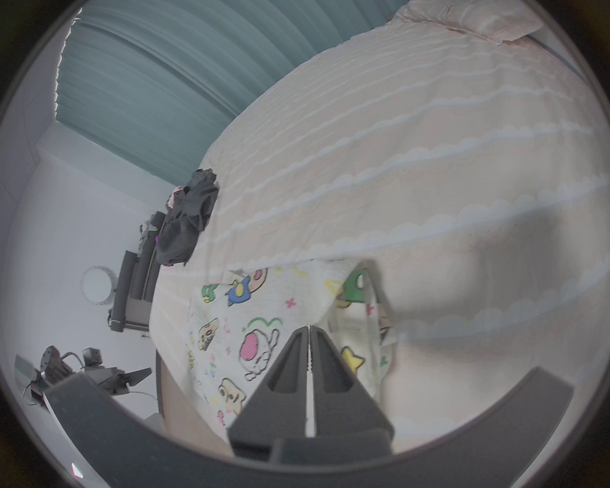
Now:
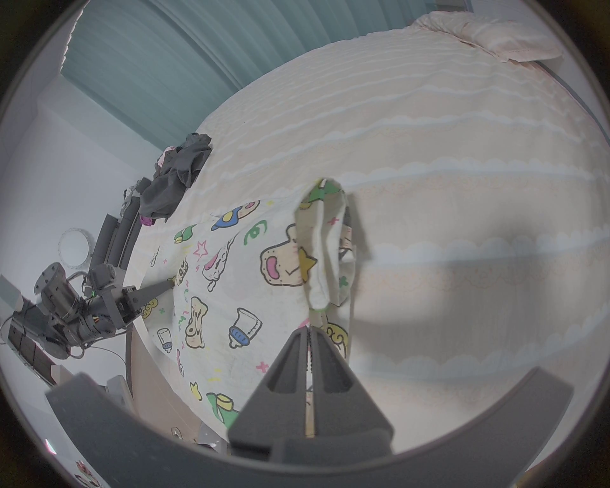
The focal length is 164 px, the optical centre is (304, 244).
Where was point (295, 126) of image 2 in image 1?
[299, 166]
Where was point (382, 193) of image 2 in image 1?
[406, 259]
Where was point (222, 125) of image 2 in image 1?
[225, 159]
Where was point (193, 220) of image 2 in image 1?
[212, 272]
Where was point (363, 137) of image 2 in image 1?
[378, 182]
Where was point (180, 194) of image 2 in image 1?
[194, 238]
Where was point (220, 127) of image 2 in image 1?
[223, 161]
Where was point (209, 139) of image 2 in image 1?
[214, 176]
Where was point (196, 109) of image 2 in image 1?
[198, 141]
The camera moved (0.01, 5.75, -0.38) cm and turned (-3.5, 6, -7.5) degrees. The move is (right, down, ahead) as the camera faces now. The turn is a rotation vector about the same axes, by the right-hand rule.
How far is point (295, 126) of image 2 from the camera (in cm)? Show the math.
Match in image 1: (299, 166)
Lens distortion: too large to triangulate
Estimated depth ≈ 23.6 cm
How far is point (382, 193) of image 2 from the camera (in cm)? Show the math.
Match in image 1: (406, 259)
Lens distortion: too large to triangulate
Estimated depth ≈ 12.9 cm
